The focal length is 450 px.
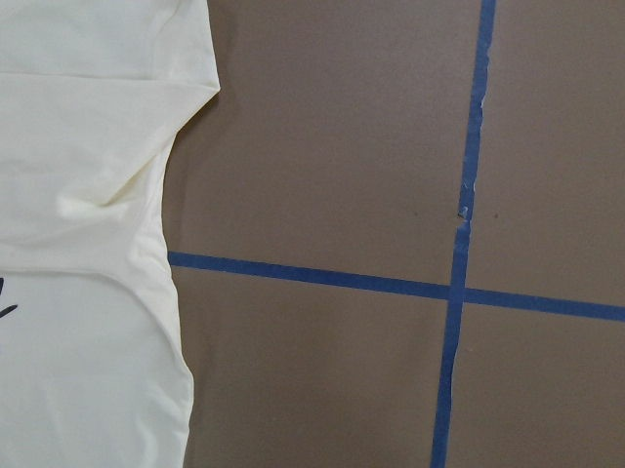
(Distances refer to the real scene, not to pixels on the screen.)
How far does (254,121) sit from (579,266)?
0.250 metres

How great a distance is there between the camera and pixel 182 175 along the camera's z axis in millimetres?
332

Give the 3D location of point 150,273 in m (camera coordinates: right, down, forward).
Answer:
(-0.113, 0.029, 0.314)

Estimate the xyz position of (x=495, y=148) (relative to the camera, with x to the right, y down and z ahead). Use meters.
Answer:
(0.128, -0.059, 0.318)

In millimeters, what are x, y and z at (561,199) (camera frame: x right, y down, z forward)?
(172, -23, 313)

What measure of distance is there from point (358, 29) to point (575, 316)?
0.253 metres

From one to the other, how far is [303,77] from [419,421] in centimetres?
25.7

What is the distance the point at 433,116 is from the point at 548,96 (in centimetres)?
8.2

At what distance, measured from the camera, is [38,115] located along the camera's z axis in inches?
13.44

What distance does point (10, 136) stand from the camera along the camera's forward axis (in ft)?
1.119

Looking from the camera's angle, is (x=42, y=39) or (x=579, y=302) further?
(x=42, y=39)

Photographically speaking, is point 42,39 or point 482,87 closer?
point 482,87

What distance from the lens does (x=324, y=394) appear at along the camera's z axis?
314mm

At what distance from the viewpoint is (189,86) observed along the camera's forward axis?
329 mm

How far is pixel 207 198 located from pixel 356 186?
10.9 cm

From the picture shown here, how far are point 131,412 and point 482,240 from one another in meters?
0.276

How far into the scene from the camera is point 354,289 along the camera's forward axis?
317 millimetres

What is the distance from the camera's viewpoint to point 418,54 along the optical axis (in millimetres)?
326

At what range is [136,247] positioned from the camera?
31.8 centimetres

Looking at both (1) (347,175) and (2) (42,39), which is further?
(2) (42,39)

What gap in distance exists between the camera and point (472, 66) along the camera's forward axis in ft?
1.059
